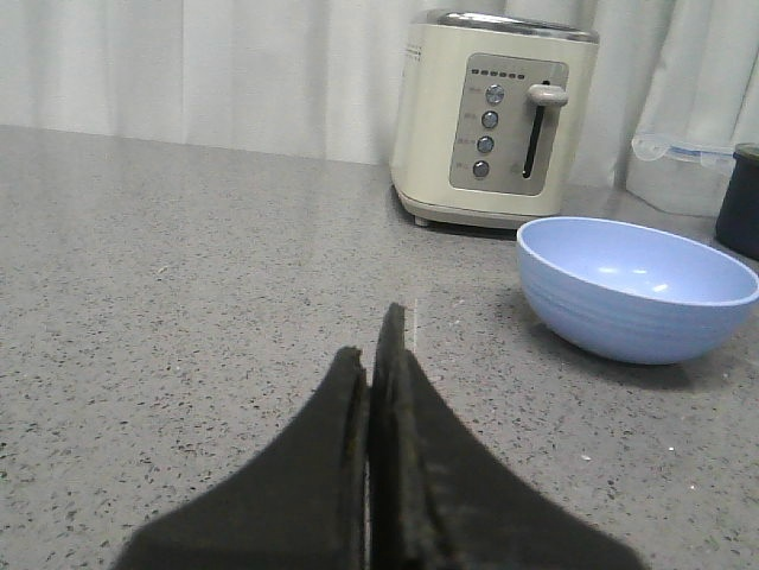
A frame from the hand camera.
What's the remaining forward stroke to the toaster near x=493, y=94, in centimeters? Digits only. 38.9
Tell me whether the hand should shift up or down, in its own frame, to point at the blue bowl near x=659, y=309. down
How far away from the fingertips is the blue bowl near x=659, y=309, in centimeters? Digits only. 21.9
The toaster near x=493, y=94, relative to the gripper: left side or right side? right
